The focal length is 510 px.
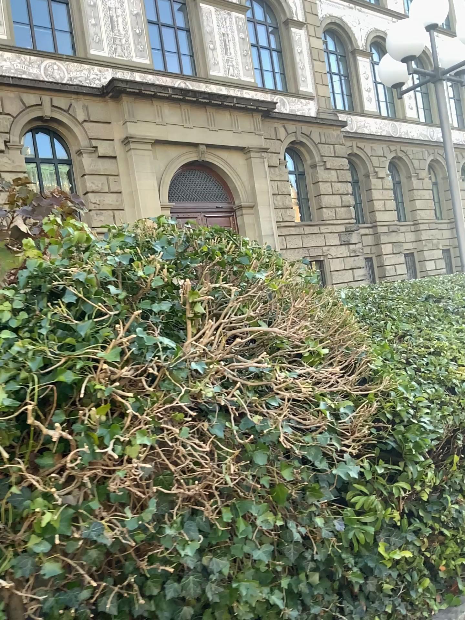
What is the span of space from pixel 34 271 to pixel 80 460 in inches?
30.7

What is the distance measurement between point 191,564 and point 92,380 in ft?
2.27

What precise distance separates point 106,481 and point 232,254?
1.25 m

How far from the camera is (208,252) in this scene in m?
2.43

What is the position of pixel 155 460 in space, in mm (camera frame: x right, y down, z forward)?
(-261, 535, 1752)

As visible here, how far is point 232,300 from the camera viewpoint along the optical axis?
2.18 m

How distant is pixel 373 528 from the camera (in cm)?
221

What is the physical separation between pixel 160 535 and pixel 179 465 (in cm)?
23

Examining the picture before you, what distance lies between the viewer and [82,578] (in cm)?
140

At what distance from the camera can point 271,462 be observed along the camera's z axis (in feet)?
6.43

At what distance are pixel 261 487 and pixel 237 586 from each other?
0.34m

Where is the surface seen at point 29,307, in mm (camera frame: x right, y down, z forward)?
(-795, 17, 2018)

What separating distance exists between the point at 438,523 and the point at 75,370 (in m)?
1.90

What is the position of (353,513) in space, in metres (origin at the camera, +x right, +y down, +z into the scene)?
(0.53, 0.92, 2.24)

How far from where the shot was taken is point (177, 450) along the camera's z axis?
1.81m

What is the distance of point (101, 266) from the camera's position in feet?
6.73

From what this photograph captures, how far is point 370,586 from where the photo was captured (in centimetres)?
216

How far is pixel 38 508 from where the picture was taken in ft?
4.97
